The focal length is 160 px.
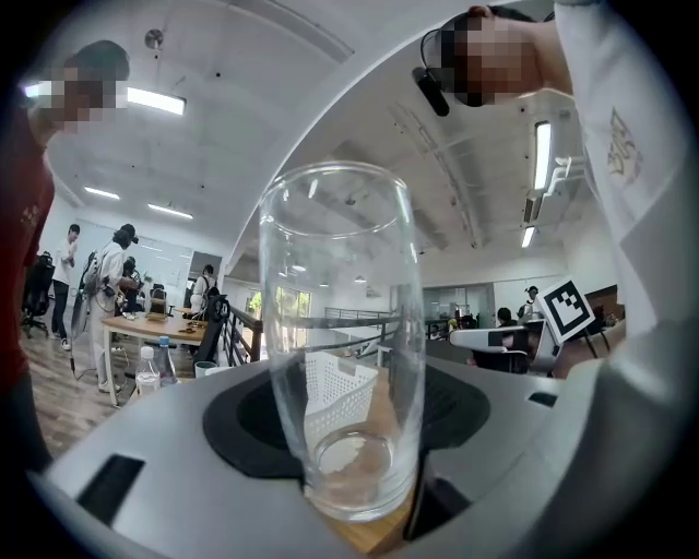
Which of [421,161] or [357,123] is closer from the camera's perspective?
[357,123]

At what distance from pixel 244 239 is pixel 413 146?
2.994m

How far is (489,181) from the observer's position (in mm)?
2226

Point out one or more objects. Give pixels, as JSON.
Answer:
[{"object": "glass", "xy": [341, 339]}]

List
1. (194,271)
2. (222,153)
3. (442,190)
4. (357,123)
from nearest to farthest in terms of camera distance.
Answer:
(357,123) → (222,153) → (442,190) → (194,271)

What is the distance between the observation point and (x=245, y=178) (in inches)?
111.72

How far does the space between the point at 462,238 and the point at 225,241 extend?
7434 mm

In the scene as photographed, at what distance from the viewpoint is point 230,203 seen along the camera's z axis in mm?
3566

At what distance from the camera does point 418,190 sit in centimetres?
303.4

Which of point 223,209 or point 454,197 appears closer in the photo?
point 454,197

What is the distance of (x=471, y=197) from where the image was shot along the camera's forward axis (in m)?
2.750

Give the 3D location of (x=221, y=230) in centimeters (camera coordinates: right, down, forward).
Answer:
(-382.7, -138.6, 419.0)

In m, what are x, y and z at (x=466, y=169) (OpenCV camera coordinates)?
(2.001, -1.799, 2.127)

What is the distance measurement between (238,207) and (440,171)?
4.712 metres

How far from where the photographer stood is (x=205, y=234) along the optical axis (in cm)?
384.6

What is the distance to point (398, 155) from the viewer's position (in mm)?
2296

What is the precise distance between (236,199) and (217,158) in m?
1.276

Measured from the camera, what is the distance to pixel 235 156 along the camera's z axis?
226.5 centimetres
